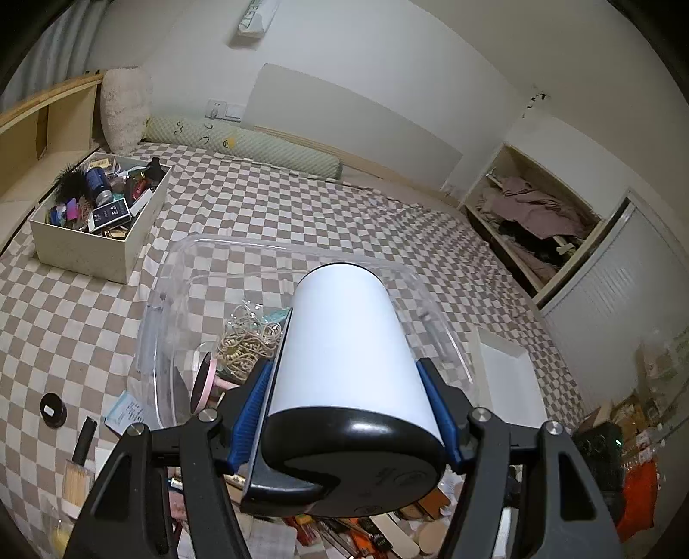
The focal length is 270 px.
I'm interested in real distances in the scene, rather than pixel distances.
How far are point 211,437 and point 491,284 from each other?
43.53 inches

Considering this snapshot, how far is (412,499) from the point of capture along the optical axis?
75 millimetres

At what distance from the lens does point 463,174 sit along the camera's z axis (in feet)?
5.425

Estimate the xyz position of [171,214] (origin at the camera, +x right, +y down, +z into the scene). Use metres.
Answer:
(-0.434, -0.203, 0.552)

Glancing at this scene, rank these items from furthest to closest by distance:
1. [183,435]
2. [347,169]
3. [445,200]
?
[445,200] → [347,169] → [183,435]

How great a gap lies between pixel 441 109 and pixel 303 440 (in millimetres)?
1725

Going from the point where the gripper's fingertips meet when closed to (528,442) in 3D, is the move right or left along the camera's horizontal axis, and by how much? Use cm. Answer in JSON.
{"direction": "right", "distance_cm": 5.9}

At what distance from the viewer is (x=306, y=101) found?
95.7 centimetres

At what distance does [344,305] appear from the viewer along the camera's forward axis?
0.382ft

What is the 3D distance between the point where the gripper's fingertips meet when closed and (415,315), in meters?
0.280

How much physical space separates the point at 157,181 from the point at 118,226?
0.179 m

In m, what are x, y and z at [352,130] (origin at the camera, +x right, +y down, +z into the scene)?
(0.057, -0.841, 1.174)

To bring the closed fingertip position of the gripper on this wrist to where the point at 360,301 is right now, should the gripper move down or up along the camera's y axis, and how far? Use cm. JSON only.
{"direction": "up", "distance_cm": 3.2}

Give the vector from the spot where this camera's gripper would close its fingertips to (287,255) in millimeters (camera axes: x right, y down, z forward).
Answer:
(-75, -89, 229)

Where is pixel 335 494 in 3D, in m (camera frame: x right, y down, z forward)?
(-0.002, 0.067, 0.070)

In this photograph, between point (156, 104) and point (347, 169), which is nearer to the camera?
point (156, 104)

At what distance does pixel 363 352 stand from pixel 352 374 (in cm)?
1.2

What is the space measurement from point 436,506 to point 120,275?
2.283 feet

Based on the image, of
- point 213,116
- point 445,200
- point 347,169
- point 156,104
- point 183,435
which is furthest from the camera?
point 445,200

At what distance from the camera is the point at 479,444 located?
0.061 metres

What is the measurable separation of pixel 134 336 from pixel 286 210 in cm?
54.7

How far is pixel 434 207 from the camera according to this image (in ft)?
4.004

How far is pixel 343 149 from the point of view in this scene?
1.244 metres

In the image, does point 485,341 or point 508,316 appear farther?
point 508,316

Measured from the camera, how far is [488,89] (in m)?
1.126

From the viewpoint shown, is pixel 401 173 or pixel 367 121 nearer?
pixel 367 121

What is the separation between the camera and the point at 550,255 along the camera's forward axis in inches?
47.43
